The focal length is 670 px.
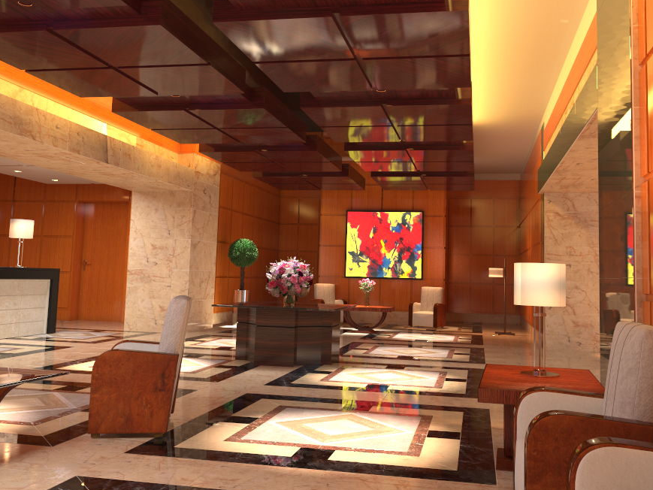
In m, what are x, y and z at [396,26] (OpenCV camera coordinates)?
(0.60, -1.86, 5.57)

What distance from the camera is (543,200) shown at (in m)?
11.7

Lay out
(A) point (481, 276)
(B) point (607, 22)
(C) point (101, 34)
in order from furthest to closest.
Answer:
1. (A) point (481, 276)
2. (C) point (101, 34)
3. (B) point (607, 22)

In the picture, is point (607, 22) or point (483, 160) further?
point (483, 160)

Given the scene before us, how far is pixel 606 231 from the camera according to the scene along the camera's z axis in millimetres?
5464

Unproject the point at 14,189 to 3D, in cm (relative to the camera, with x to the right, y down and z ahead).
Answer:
(-718, -128, 1554)

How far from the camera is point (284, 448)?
4514 mm

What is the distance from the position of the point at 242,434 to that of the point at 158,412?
614 millimetres

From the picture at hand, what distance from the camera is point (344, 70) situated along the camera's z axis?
6830mm

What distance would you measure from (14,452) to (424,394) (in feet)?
12.4

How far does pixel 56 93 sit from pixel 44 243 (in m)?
6.75

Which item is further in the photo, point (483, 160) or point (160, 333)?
point (483, 160)

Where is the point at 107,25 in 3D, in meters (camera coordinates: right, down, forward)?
(-1.94, -1.95, 5.87)

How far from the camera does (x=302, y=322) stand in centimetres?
867

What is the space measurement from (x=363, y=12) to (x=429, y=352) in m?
6.51

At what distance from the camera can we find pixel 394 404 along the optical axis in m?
6.14

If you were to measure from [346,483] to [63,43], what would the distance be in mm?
4889

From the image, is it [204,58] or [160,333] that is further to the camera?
[160,333]

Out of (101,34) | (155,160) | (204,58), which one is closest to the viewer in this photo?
(101,34)

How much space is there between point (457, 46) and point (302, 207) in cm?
1393

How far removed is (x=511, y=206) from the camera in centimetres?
1843

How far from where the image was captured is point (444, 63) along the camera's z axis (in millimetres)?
6490

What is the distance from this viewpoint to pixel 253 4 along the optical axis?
215 inches
